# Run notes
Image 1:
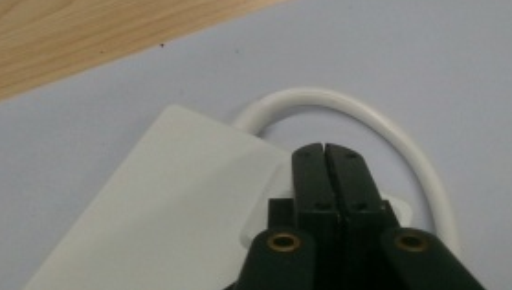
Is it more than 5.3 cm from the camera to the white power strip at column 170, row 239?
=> yes
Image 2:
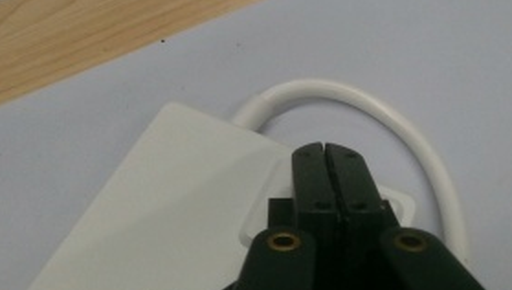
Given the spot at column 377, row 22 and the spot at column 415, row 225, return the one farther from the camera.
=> the spot at column 377, row 22
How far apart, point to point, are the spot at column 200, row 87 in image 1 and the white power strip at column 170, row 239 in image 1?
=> 8 cm
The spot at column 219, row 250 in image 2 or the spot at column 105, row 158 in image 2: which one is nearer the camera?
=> the spot at column 219, row 250 in image 2
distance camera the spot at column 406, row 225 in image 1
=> 9 cm
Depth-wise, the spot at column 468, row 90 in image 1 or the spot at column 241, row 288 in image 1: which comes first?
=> the spot at column 241, row 288 in image 1
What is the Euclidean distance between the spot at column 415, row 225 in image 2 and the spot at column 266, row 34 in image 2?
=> 10 cm
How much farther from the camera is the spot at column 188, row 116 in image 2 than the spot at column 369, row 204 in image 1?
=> 5 cm
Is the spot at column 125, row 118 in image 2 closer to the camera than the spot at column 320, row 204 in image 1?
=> no
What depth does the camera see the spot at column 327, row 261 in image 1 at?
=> 8 cm
